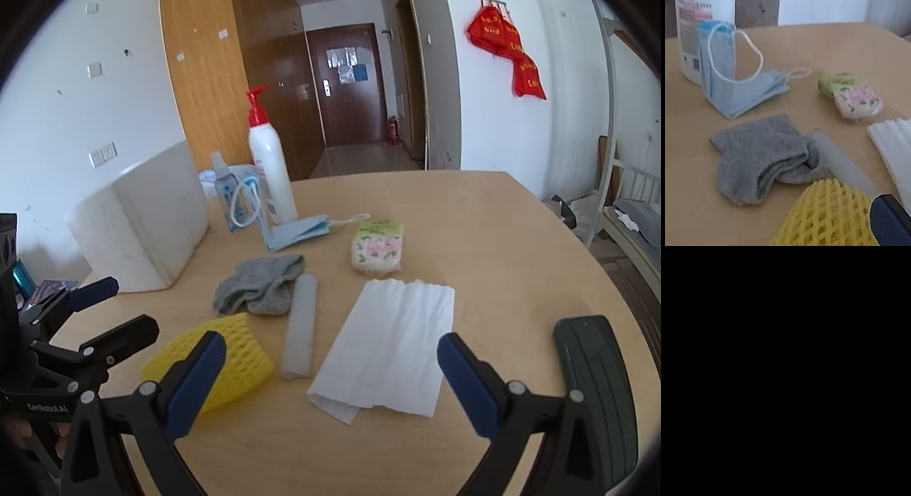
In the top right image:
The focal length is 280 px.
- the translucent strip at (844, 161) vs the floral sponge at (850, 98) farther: the floral sponge
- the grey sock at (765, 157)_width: 8.4cm
